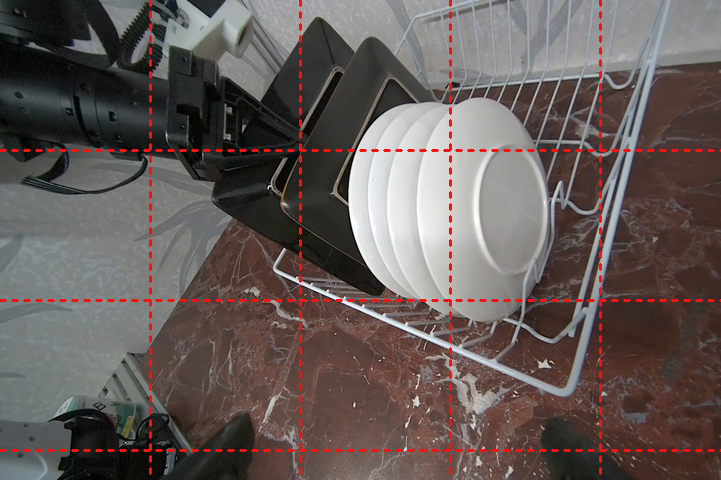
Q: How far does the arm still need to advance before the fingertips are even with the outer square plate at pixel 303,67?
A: About 28.2 centimeters
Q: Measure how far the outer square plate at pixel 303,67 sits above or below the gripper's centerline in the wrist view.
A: Up 11.9 centimeters
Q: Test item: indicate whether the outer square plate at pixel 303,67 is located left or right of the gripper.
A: Left
